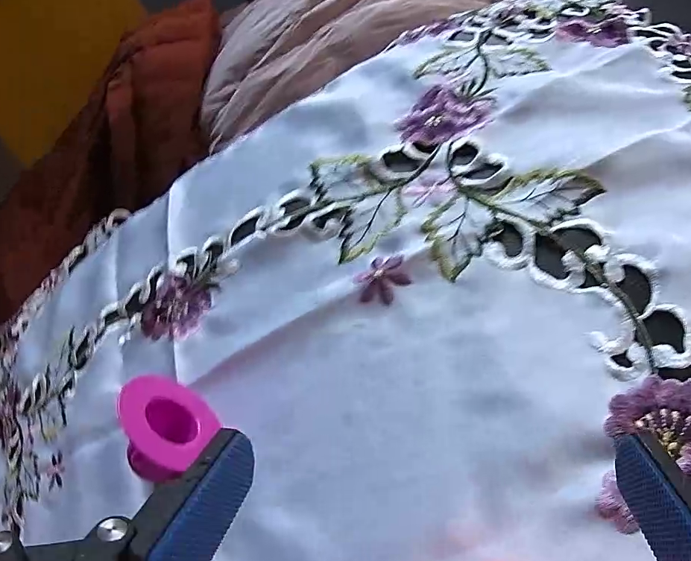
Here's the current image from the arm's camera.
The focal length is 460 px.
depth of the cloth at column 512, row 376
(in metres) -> 0.173 m.
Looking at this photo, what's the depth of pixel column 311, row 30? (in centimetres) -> 44.7 cm.
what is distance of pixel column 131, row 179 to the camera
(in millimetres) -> 538 mm.
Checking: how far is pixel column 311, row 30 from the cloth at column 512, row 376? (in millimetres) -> 428 mm.
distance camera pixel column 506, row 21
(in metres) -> 0.320 m.
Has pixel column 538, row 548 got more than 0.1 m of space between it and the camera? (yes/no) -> Yes.
